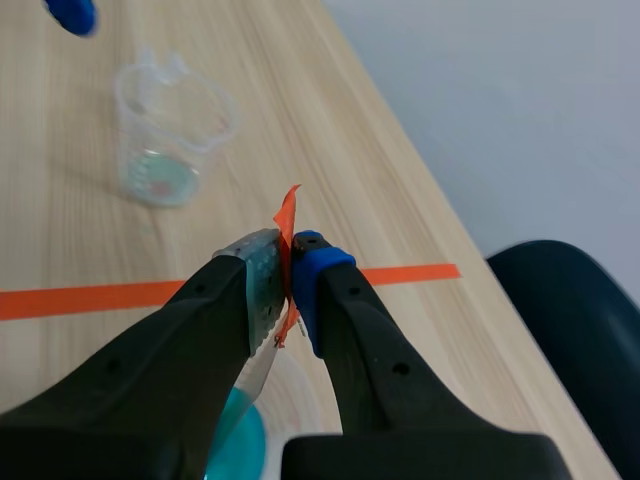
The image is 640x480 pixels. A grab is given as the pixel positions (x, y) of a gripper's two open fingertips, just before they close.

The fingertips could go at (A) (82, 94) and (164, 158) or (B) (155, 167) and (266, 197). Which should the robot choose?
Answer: A

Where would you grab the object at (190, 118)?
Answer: [[114, 120], [213, 175]]

